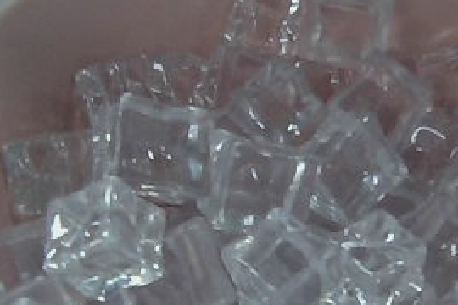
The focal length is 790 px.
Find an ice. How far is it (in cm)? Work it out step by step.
Position in the image: (106, 232)
Opposite edges: (49, 236), (162, 241)
Size in pixels = sqrt((162 - 49)^2 + (241 - 236)^2) = 113 px
Real size ≈ 2.4 cm
Distance from the camera = focal length * real size / size in pixels = 790 * 2.4 / 113 = 16.8 cm
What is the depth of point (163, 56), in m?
0.226
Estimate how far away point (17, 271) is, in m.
0.165
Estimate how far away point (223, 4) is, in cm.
23.7
